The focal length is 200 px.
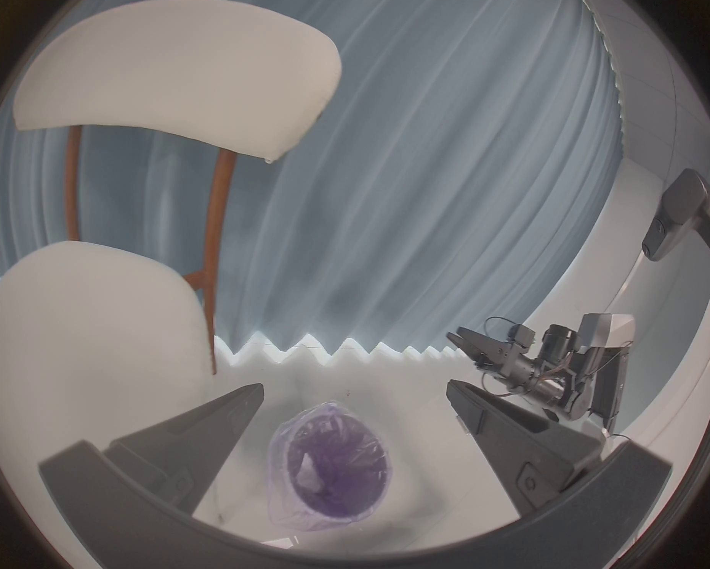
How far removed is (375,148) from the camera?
387 millimetres

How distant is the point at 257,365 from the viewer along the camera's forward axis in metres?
0.618

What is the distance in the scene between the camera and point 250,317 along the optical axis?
584mm

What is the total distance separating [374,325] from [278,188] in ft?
2.344

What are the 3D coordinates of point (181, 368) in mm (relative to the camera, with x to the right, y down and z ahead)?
(-206, 98, 174)

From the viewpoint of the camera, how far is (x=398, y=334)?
0.999m

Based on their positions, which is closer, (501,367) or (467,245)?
(501,367)

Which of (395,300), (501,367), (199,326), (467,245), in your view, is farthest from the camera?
(395,300)

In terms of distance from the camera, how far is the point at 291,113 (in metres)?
0.129

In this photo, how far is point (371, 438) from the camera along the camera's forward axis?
39.8cm

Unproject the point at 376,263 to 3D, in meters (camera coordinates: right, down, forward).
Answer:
(0.072, -0.070, 0.663)

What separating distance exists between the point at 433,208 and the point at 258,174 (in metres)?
0.465

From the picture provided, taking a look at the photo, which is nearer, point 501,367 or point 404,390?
point 501,367

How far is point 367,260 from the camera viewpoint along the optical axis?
2.211 ft

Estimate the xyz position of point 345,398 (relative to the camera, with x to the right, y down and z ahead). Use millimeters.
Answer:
(-36, 450, 711)

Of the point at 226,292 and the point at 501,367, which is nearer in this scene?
the point at 501,367

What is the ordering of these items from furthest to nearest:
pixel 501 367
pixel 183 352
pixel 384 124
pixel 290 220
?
1. pixel 290 220
2. pixel 384 124
3. pixel 501 367
4. pixel 183 352

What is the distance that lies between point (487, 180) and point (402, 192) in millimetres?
329

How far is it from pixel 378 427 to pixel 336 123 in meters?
0.965

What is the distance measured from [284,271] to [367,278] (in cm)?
28.6

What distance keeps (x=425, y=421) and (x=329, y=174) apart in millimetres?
1011

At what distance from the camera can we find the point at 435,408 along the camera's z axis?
0.836 meters

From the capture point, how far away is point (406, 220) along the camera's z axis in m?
0.573
